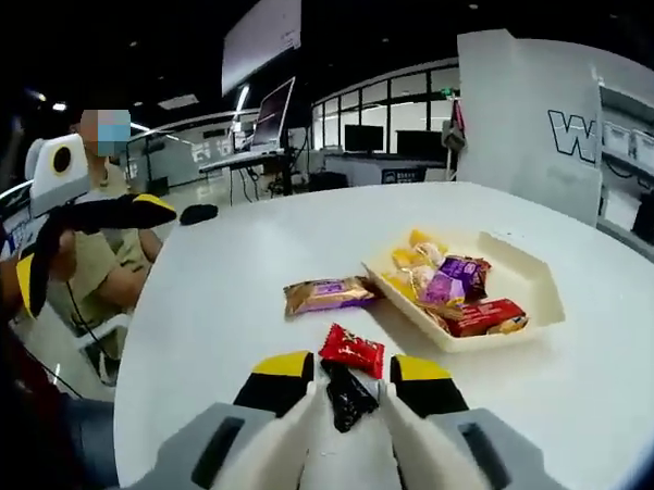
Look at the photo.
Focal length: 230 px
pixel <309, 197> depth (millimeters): 608
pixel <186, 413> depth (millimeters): 100
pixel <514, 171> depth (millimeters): 1733
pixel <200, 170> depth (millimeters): 542
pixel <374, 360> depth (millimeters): 134
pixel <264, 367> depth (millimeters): 83
